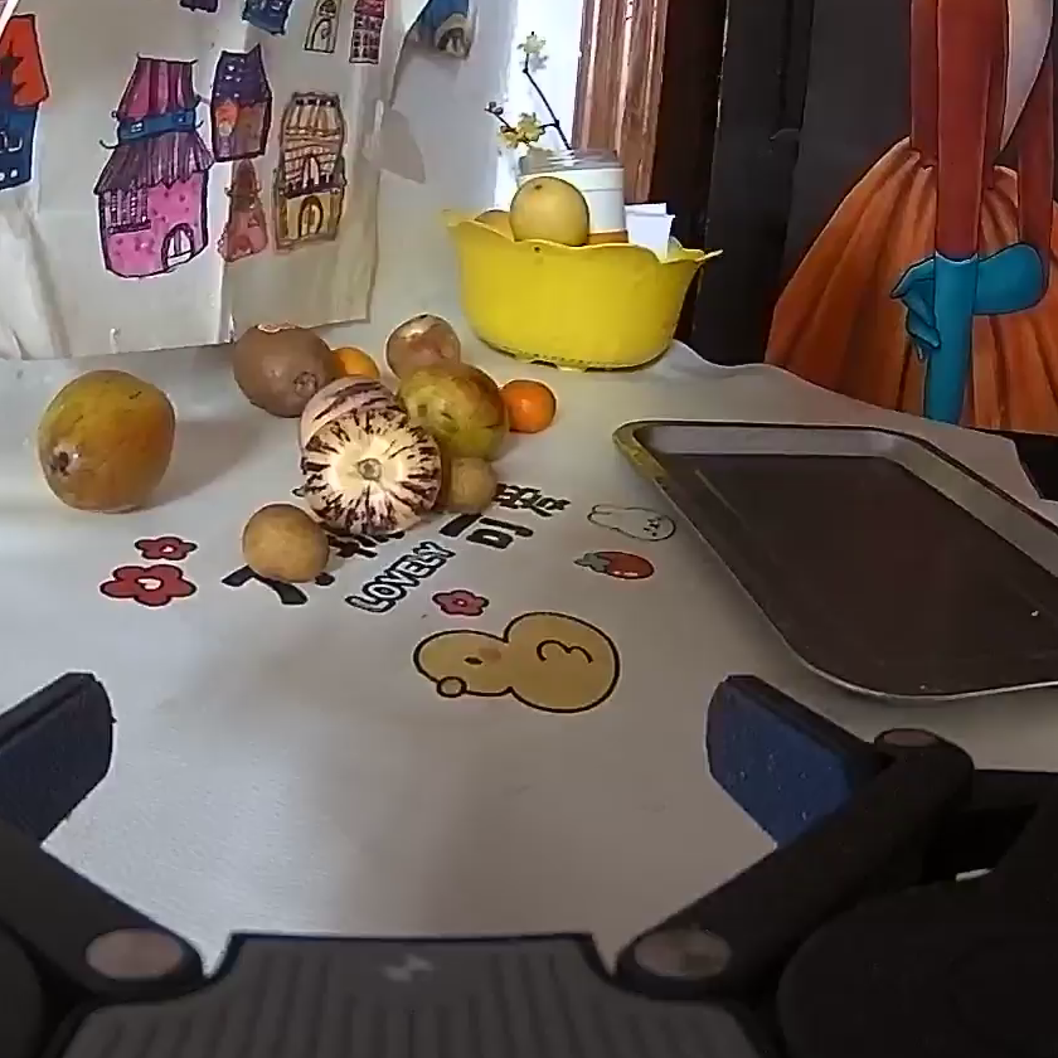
(1) Suppose the robot's fingers can barely span the large yellow-green fruit seen at <106, 441>. Would they span the small brown fruit seen at <285, 542>?
Solution: yes
(2) If a vertical crop line were drawn between the large yellow-green fruit seen at <106, 441> and the striped melon, which side, right or left, should you keep to retain the large yellow-green fruit seen at <106, 441>?
Solution: left
(3) Sweeping your eyes right to left across the picture, which one do you see second, the large yellow-green fruit seen at <106, 441> or the striped melon?
Solution: the large yellow-green fruit
